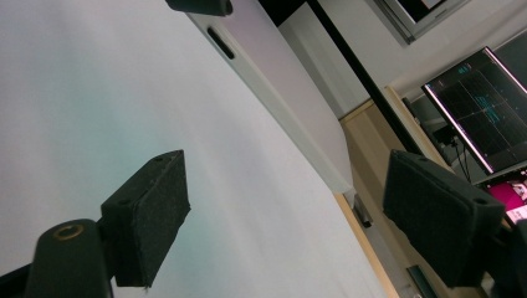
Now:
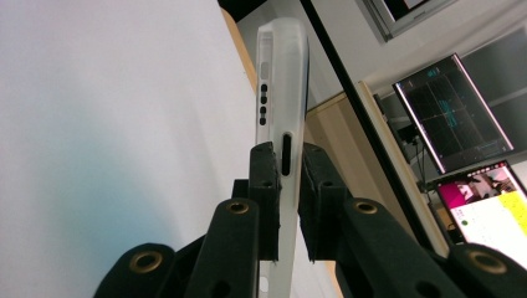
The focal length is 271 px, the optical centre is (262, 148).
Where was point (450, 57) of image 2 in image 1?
[481, 51]
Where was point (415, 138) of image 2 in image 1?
[454, 139]
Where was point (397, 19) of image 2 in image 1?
[417, 20]
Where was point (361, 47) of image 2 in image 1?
[383, 53]
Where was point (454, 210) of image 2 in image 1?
[510, 212]
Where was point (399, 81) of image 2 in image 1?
[428, 82]
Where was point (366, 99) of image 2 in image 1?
[394, 103]
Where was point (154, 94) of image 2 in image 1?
[197, 109]
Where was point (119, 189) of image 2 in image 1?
hidden
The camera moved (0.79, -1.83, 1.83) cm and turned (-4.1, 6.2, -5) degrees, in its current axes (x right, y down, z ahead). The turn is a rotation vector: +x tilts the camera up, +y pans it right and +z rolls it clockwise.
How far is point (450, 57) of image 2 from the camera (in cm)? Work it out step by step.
Match in image 1: (481, 51)
Lens distortion: small
With the camera's turn undone = (481, 51) rotated by (4.1, -6.2, 5) degrees = (449, 55)
Parallax in y = 55 - 57 = -2 px, too small to triangulate
Estimated depth ≈ 151.7 cm
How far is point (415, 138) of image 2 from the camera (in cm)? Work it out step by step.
Match in image 1: (454, 139)
Lens distortion: small
With the camera's turn undone = (454, 139) rotated by (4.1, -6.2, 5) degrees = (414, 135)
Parallax in y = 135 - 138 = -3 px, too small to triangulate
Estimated depth ≈ 175.9 cm
